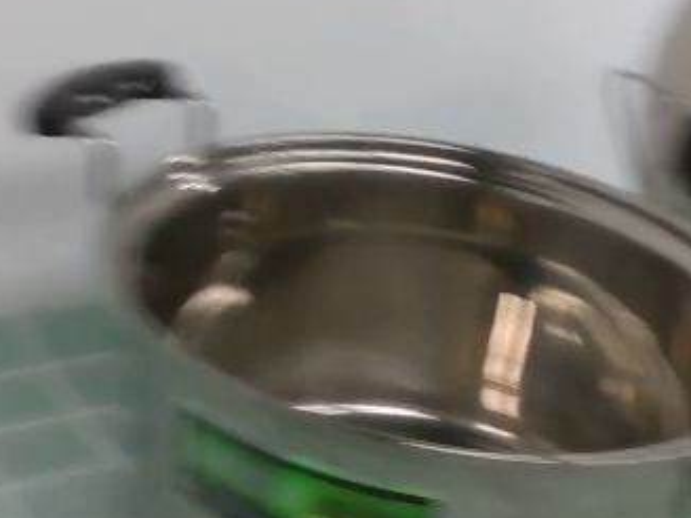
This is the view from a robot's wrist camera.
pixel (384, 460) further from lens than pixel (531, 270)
No.
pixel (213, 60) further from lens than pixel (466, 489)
Yes.
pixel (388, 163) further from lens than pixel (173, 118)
No.
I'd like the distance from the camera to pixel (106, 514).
Pixel (106, 514) lies at roughly 20 in from the camera.
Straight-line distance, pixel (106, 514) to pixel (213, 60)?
Going straight from pixel (106, 514) to pixel (213, 60) covers 9 in.
